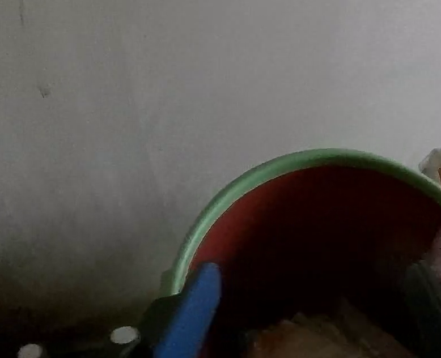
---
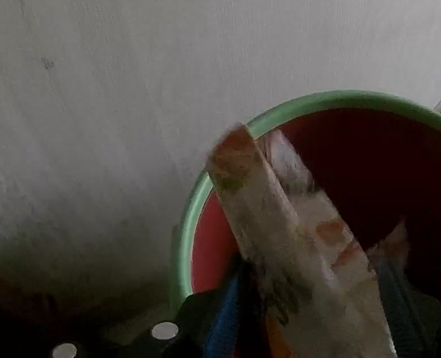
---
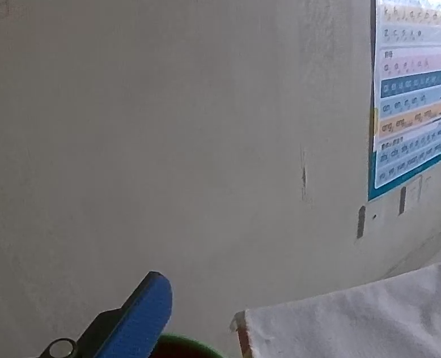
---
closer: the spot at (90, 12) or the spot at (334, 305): spot at (90, 12)
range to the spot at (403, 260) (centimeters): 96.8
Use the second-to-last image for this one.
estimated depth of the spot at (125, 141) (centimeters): 37.6
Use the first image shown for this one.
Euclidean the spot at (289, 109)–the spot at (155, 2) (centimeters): 20.5
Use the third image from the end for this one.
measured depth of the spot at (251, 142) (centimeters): 41.4
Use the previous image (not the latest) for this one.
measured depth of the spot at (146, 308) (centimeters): 65.8
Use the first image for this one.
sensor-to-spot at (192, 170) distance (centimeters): 41.5
